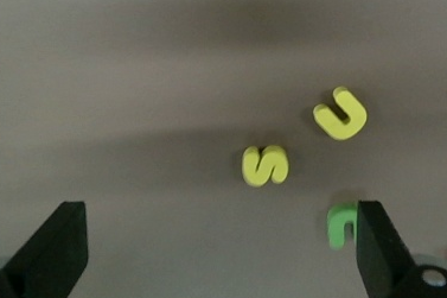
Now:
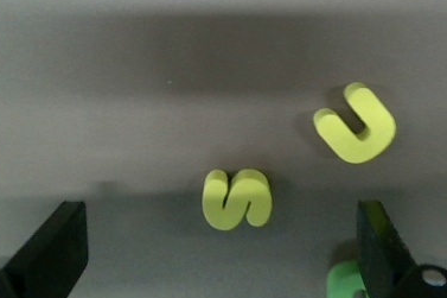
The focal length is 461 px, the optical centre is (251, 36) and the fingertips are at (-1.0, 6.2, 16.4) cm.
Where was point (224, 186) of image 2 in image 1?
[256, 157]
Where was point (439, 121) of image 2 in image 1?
[397, 109]
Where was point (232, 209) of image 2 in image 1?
[263, 171]
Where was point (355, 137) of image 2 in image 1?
[340, 122]
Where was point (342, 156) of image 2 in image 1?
[332, 135]
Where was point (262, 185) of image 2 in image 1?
[282, 156]
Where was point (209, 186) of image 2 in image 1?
[246, 158]
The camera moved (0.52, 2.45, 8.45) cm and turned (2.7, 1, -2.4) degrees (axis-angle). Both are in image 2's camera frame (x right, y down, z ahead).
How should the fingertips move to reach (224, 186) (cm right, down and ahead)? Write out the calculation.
Same point in image 1: (256, 157)
Lens distortion: small, but the shift is too small to rely on once the turn is undone
Depth: about 16.1 cm
Right of the camera = (x - centre x) * depth / focal length = (224 - 251) * 16.1 / 461 = -0.9 cm
Down from the camera = (y - centre y) * depth / focal length = (186 - 36) * 16.1 / 461 = 5.2 cm
Offset = (right, down, depth) - fingertips = (-0.9, 5.2, 16.1) - (-1.0, 6.2, 16.4) = (0.1, -1.0, -0.3) cm
If I closed now, would that point be between the fingertips? yes
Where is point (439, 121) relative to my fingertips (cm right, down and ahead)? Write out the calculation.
Same point in image 1: (397, 109)
Lens distortion: small
Corrected for the turn = (397, 109) rotated by (-2.7, -1, 2.4) degrees = (386, 137)
Parallax in x = 386 - 439 = -53 px
Pixels from centre = 386 - 251 = 135 px
Depth = (focal length * move right - pixels from centre * move ahead) / parallax = (461 * 0.52 - 135 * 8.45) / (-53) = (239.72 - 1140.75) / (-53) = -901.03 / (-53) = 17.0 cm
Right of the camera = (x - centre x) * depth / focal length = (439 - 251) * 17.0 / 461 = 6.9 cm
Down from the camera = (y - centre y) * depth / focal length = (121 - 36) * 17.0 / 461 = 3.1 cm
Offset = (right, down, depth) - fingertips = (6.9, 3.1, 17.0) - (-1.0, 6.2, 16.4) = (7.9, -3.1, 0.6) cm
If I closed now, would that point be between the fingertips? no
